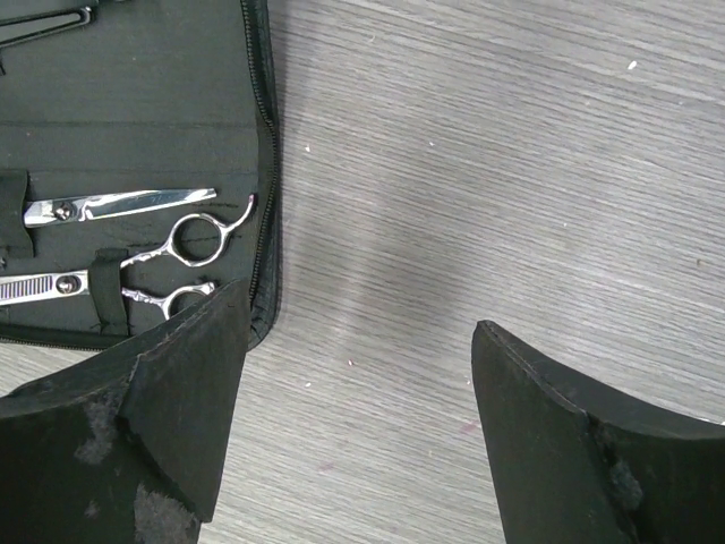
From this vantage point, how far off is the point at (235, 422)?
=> approx. 24.3 cm
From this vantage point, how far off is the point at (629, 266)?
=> approx. 21.9 cm
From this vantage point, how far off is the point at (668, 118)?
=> approx. 21.1 cm
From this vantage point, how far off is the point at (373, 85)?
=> approx. 22.0 cm
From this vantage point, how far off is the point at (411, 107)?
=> approx. 22.0 cm
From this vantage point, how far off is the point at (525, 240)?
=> approx. 22.2 cm
